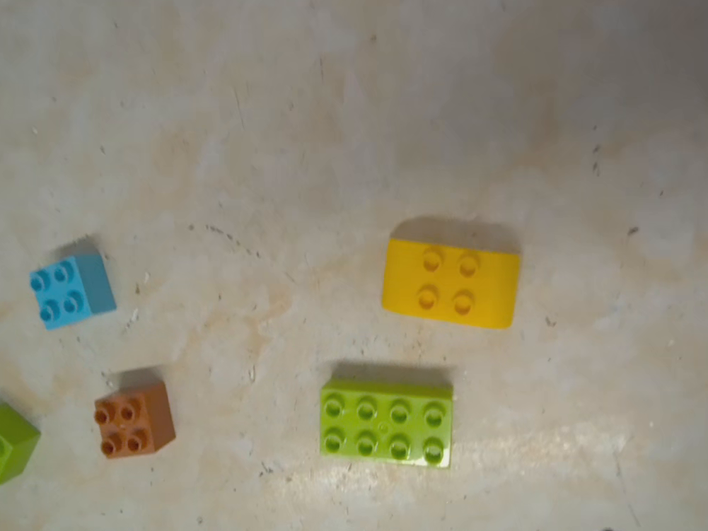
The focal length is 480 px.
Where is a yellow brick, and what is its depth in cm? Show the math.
Location: (440, 283)
Opposite edges: (384, 276), (516, 293)
Apparent size = sqrt((516 - 384)^2 + (293 - 276)^2) = 133 px
Real size ≈ 5.9 cm
Depth = focal length * real size / apparent size = 480 * 5.9 / 133 = 21.3 cm
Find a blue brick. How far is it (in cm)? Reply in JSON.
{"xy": [73, 289], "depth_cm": 25.5}
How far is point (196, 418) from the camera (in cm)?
26.6
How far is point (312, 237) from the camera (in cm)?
24.1
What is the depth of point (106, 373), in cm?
27.7
